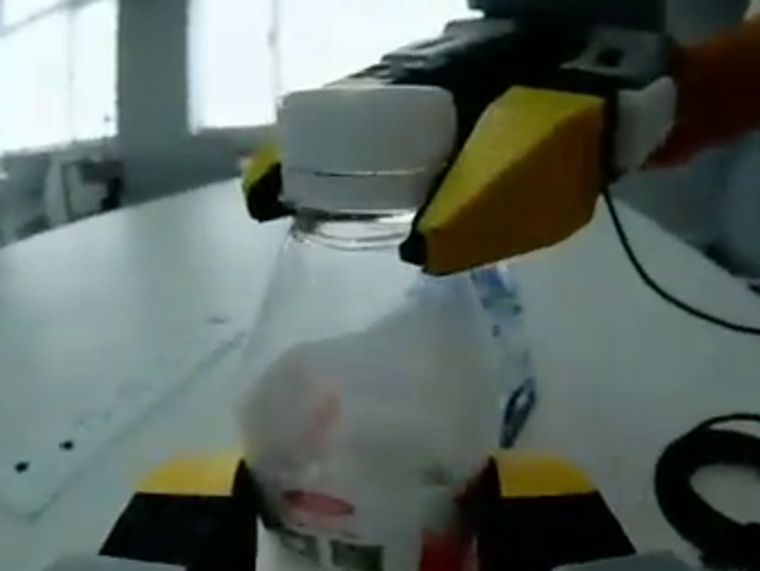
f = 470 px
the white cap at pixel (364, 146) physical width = 0.02 metres
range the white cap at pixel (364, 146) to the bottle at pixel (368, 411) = 0.04 metres
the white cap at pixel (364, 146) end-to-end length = 0.03 metres
